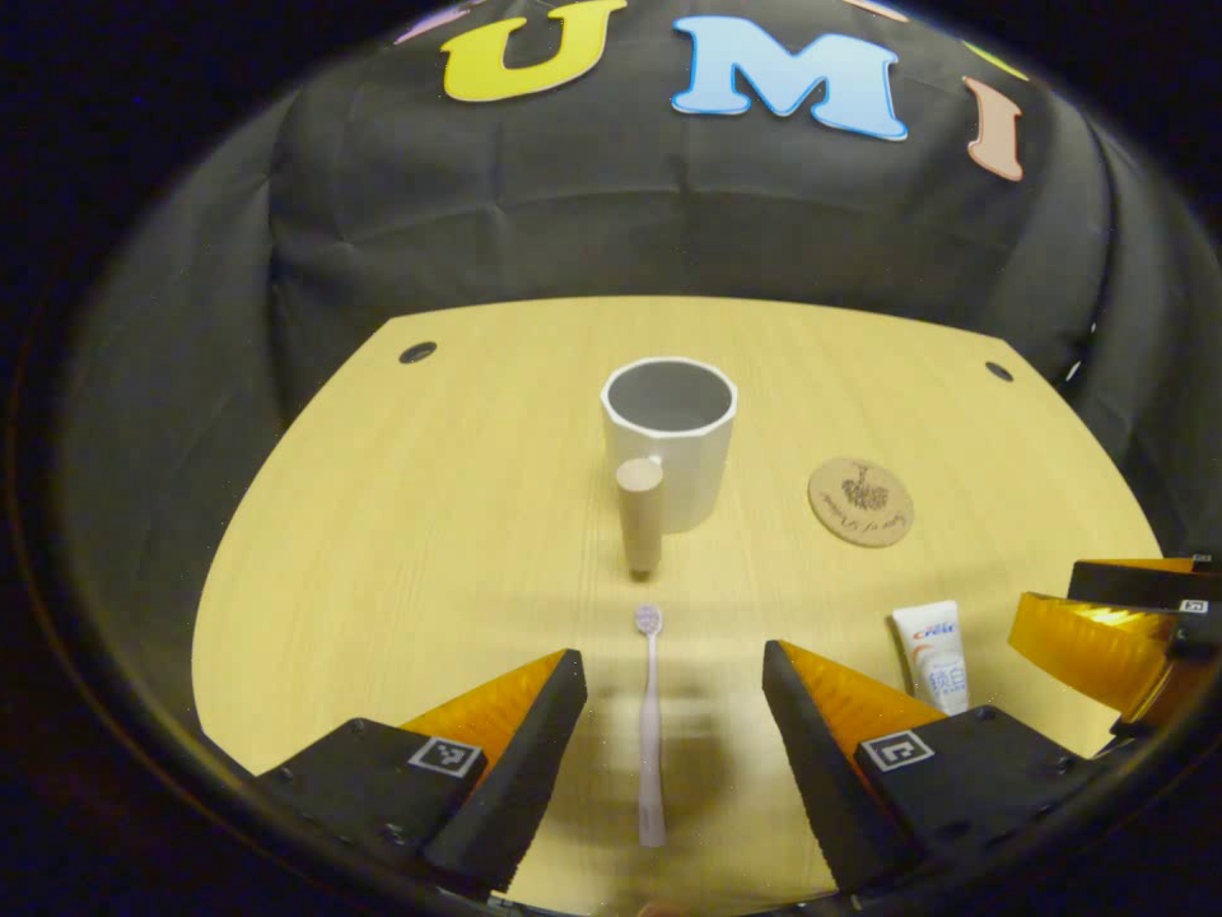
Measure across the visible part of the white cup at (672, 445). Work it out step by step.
Actual size ≈ 6.6 cm
Edge pixels: (611, 445), (728, 445)
Apparent size = 728 - 611 = 117 px
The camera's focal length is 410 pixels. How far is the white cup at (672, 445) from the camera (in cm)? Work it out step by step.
Depth = focal length * actual size / apparent size = 410 * 6.6 / 117 = 23.1 cm
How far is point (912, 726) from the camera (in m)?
0.068
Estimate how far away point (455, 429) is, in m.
0.367
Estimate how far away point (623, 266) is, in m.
0.585
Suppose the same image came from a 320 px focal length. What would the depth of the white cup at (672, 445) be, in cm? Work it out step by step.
Depth = focal length * actual size / apparent size = 320 * 6.6 / 117 = 18.1 cm
